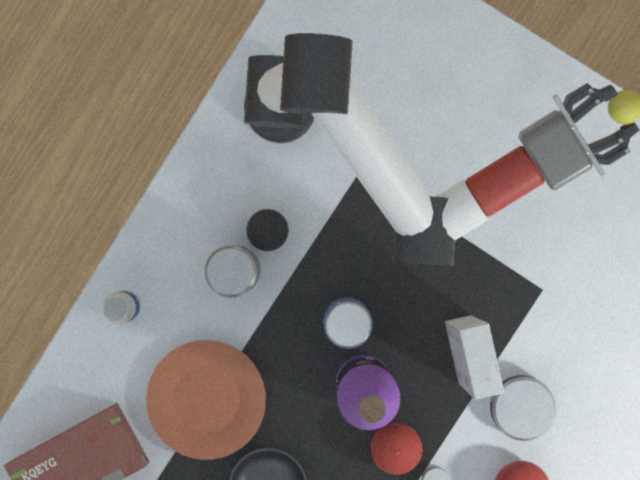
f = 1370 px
(1) Quick sanity check: the box at pixel x=474, y=356 more than 3 m out from the camera? True or false?
Solution: False
(2) How far is point x=12, y=378 from me, looking through this camera in m? Roughly is fine. Digits only.
Solution: 2.7
(3) What depth would a depth sensor at the camera report for the can at pixel x=523, y=408 in m? Roughly is fine. Digits only.
Solution: 1.8
(4) depth from camera for the ball at pixel x=624, y=107
Use m. Roughly is fine. Digits only.
Solution: 1.6
(5) How much distance lies between the box at pixel x=474, y=356 and the ball at pixel x=624, y=107, point to point in m? Roughly is fine. Digits only.
Solution: 0.3
(6) Tell me the distance from the camera to point x=425, y=177. Use m. Roughly is fine. Digits only.
Solution: 1.9
(7) Camera distance of point x=37, y=311 in m? Roughly is fine. Digits only.
Solution: 2.7
